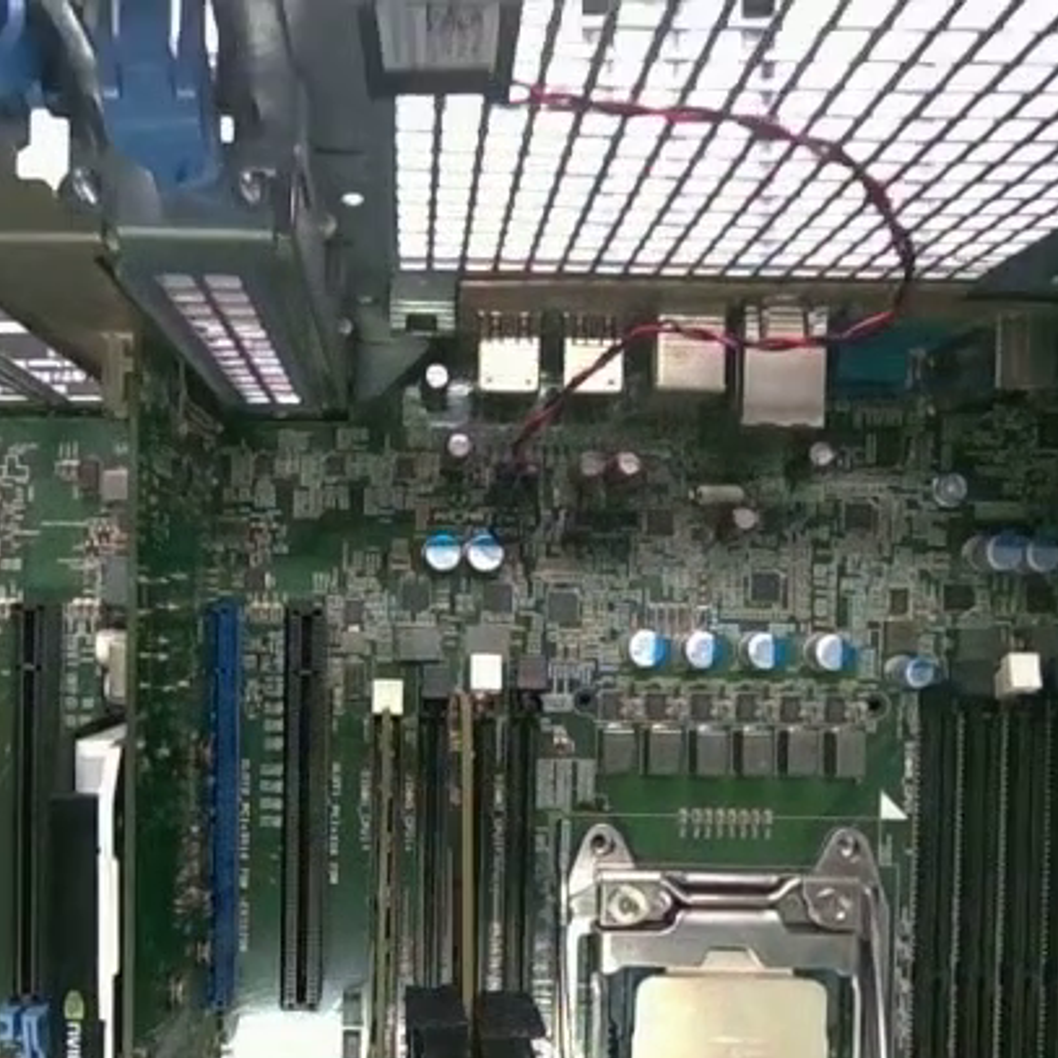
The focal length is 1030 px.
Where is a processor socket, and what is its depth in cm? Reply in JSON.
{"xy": [744, 1028], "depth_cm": 22.8}
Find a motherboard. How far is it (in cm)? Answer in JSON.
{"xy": [744, 521], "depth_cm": 22.3}
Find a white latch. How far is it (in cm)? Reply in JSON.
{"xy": [487, 671], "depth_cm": 21.6}
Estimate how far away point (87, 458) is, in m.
0.234
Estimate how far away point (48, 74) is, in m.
0.118
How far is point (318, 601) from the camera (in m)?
0.235
